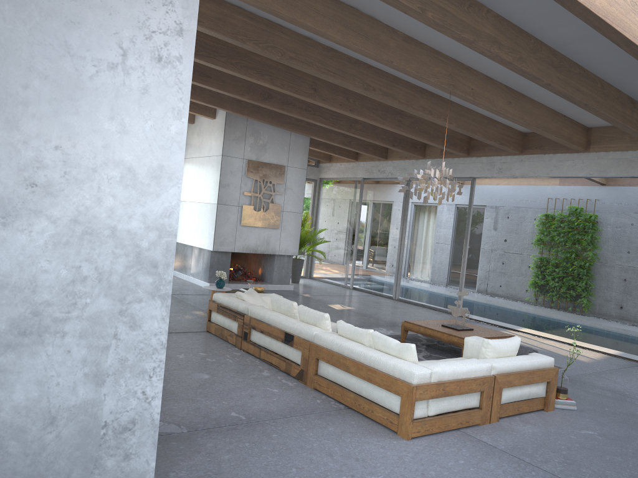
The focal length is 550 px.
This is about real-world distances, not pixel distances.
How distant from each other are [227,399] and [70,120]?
11.0 feet

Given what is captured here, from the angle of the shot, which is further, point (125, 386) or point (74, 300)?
point (125, 386)

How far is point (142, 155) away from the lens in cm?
198

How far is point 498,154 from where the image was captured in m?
10.2

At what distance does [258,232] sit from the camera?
11587 millimetres

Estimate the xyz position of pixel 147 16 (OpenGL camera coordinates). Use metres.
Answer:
(-0.60, 0.78, -1.95)

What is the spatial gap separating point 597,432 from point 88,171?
4770mm

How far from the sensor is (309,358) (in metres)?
5.29

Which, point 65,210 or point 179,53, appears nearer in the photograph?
point 65,210

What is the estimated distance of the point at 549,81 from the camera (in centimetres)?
614

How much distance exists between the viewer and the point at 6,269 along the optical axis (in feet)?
5.77

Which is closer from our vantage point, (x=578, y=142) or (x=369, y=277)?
(x=578, y=142)

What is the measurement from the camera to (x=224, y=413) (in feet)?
14.3

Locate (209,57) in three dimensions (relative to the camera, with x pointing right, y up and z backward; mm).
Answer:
(-1498, 2474, -7526)

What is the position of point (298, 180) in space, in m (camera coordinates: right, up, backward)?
(-0.45, 1.27, -12.03)

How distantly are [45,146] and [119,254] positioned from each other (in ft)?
1.42

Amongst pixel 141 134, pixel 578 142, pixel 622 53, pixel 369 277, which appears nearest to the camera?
pixel 141 134

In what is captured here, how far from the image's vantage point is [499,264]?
49.5ft

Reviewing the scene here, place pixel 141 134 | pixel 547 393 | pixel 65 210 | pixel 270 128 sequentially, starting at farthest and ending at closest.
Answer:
pixel 270 128 → pixel 547 393 → pixel 141 134 → pixel 65 210

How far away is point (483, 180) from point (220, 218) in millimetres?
8302

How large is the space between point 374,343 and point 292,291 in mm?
7191

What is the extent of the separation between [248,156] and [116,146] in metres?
9.50

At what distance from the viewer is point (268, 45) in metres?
6.72
